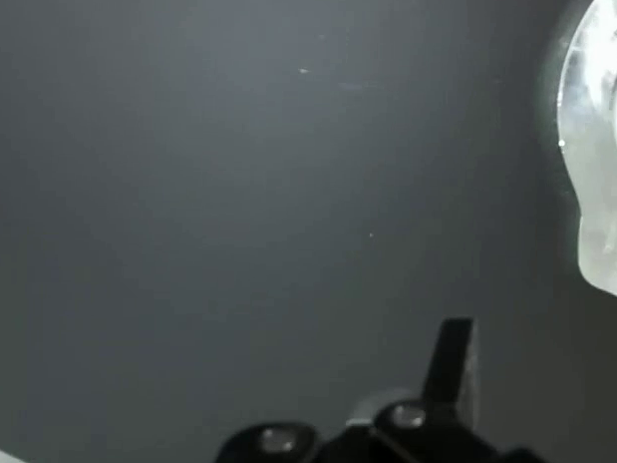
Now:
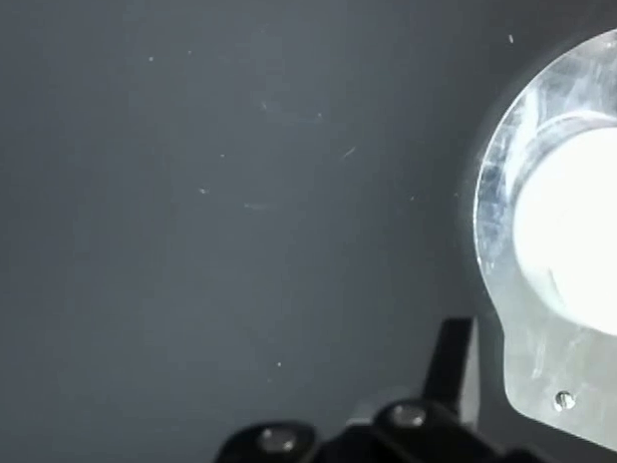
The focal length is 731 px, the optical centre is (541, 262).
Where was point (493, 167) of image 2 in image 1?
[579, 52]
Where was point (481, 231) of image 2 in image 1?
[565, 114]
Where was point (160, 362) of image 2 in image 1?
[265, 229]
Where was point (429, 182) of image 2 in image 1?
[514, 65]
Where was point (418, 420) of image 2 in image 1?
on the gripper
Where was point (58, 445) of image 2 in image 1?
[175, 300]
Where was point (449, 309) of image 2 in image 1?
[528, 187]
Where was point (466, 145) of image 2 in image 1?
[551, 29]
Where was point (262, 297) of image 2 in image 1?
[357, 172]
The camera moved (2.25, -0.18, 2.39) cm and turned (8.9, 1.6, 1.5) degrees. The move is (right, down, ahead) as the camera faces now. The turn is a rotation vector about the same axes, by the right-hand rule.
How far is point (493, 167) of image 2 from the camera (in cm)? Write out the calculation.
Same point in image 1: (579, 52)
Lens distortion: small
Without the rotation = (579, 52) rotated by (-8.9, -1.6, -1.5) degrees = (554, 170)
Disparity in x = 554 - 493 = 61 px
Pixels from centre = 554 - 541 = 13 px
Depth = (focal length × move right - pixels from centre × move ahead) / disparity = (731 × 2.25 - 13 × 2.39) / 61 = (1644.75 - 31.07) / 61 = 1613.68 / 61 = 26.5 cm
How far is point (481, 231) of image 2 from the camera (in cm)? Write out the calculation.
Same point in image 1: (565, 114)
Lens distortion: small
Without the rotation = (565, 114) rotated by (-8.9, -1.6, -1.5) degrees = (542, 229)
Disparity in x = 542 - 481 = 61 px
Pixels from centre = 542 - 541 = 1 px
Depth = (focal length × move right - pixels from centre × move ahead) / disparity = (731 × 2.25 - 1 × 2.39) / 61 = (1644.75 - 2.39) / 61 = 1642.36 / 61 = 26.9 cm
